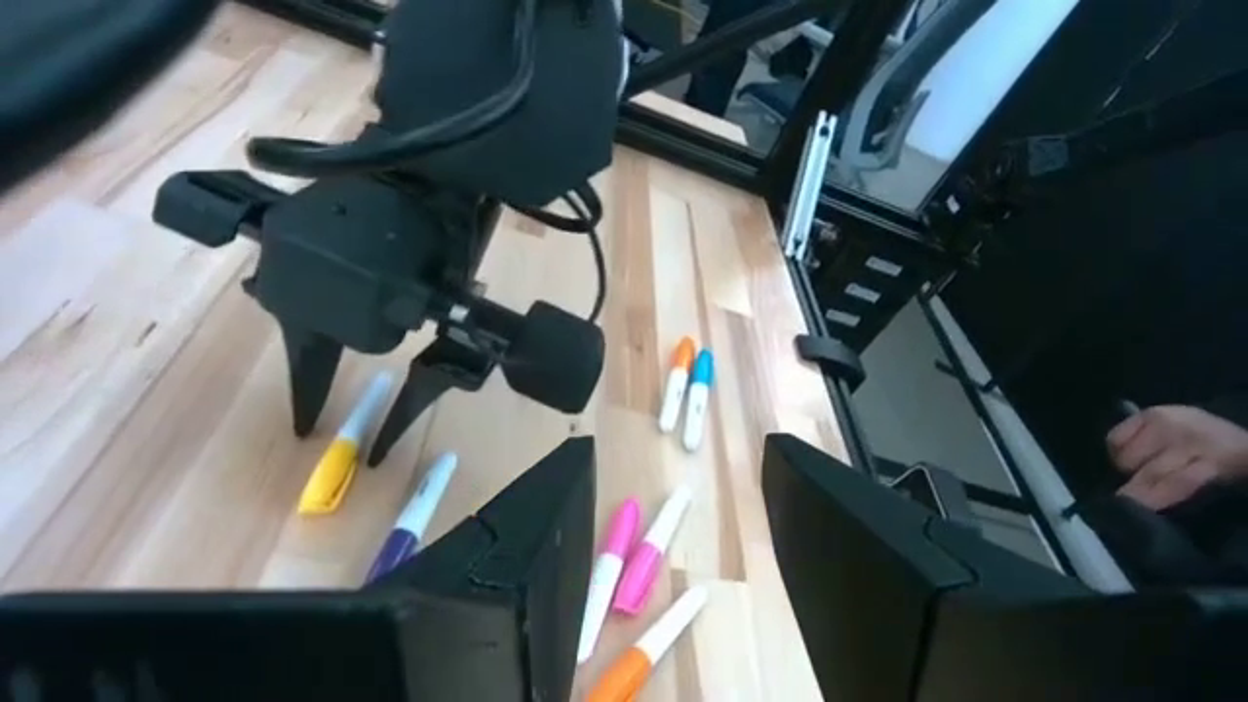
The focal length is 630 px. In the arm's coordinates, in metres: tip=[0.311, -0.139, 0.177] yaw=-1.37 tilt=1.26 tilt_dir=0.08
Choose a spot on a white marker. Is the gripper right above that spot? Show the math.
White marker: at (704, 367)
Going straight down, the gripper lands: below the image
Gap right in the image ≈ 0.103 m
Gap up in the image ≈ 0.257 m
Image right, in the arm's axes = (cos(yaw), sin(yaw)) = (cos(-1.37), sin(-1.37)) = (0.199, -0.980)
Image up, in the arm's axes = (-sin(yaw), cos(yaw)) = (0.980, 0.199)
Move = gap right · image right + gap up · image up = 0.103 · (0.199, -0.980) + 0.257 · (0.980, 0.199) = (0.272, -0.050) m
Target = tip + move = (0.311, -0.139) + (0.272, -0.050) = (0.583, -0.189) m
Distance to move = √(0.272² + (-0.050)²) = 0.277 m
Lined up (within 0.02 m)? 0.277 ≥ 0.02, so no
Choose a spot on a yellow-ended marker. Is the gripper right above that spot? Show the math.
Yellow-ended marker: at (326, 486)
Going straight down, the gripper lands: below the image
Gap right in the image ≈ -0.088 m
Gap up in the image ≈ 0.103 m
Image right, in the arm's axes = (cos(yaw), sin(yaw)) = (cos(-1.37), sin(-1.37)) = (0.199, -0.980)
Image up, in the arm's axes = (-sin(yaw), cos(yaw)) = (0.980, 0.199)
Move = gap right · image right + gap up · image up = -0.088 · (0.199, -0.980) + 0.103 · (0.980, 0.199) = (0.083, 0.107) m
Target = tip + move = (0.311, -0.139) + (0.083, 0.107) = (0.394, -0.032) m
Distance to move = √(0.083² + 0.107²) = 0.135 m
Lined up (within 0.02 m)? 0.135 ≥ 0.02, so no
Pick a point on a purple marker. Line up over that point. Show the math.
Purple marker: at (404, 537)
Going straight down, the gripper lands: below the image
Gap right in the image ≈ -0.050 m
Gap up in the image ≈ 0.086 m
Image right, in the arm's axes = (cos(yaw), sin(yaw)) = (cos(-1.37), sin(-1.37)) = (0.199, -0.980)
Image up, in the arm's axes = (-sin(yaw), cos(yaw)) = (0.980, 0.199)
Move = gap right · image right + gap up · image up = -0.050 · (0.199, -0.980) + 0.086 · (0.980, 0.199) = (0.074, 0.066) m
Target = tip + move = (0.311, -0.139) + (0.074, 0.066) = (0.385, -0.073) m
Distance to move = √(0.074² + 0.066²) = 0.099 m
Lined up already (within 0.02 m)? 0.099 ≥ 0.02, so no
